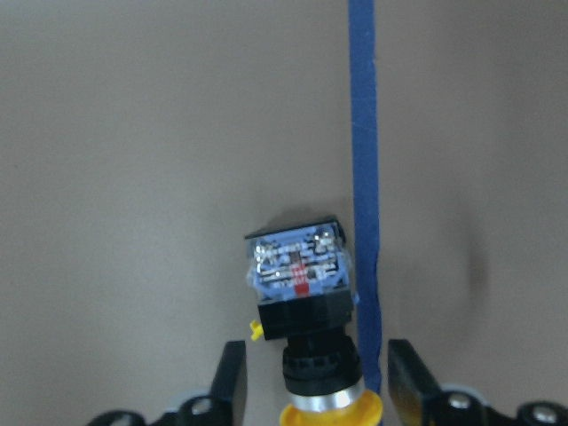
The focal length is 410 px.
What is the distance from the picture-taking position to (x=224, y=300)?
0.174m

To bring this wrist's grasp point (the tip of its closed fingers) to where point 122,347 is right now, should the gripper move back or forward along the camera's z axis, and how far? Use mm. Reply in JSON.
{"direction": "forward", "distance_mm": 21}

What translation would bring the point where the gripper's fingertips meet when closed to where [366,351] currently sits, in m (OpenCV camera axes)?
(0.022, -0.001, 0.009)

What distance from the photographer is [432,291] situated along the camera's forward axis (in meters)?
0.164

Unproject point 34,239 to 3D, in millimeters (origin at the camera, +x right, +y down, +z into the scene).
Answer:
(-110, 11, 181)

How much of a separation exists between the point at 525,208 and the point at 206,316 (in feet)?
0.443

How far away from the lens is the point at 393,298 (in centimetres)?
16.6

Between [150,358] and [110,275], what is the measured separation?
4.1 cm

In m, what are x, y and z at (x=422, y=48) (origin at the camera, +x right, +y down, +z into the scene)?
(0.052, -0.063, 0.156)

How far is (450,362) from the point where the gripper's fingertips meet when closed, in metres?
0.055

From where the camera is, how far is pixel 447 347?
16.6 centimetres

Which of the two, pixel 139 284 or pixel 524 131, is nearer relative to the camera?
pixel 524 131

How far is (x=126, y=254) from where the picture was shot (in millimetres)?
177

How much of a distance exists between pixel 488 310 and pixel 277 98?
118 mm

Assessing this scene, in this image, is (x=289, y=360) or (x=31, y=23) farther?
(x=31, y=23)

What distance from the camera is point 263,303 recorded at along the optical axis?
0.142 m

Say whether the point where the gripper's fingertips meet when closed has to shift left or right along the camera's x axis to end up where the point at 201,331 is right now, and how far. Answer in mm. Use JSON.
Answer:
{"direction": "left", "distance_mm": 48}

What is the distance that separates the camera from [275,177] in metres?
0.167

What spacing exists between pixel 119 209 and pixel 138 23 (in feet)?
0.251

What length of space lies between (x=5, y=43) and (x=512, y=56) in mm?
204

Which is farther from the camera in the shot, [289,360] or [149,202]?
[149,202]

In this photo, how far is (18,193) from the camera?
179 mm

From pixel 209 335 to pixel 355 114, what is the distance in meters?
0.110

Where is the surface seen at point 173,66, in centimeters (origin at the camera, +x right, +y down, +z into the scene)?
(-4.5, -6.0, 16.6)

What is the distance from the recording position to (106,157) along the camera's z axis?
0.173 metres
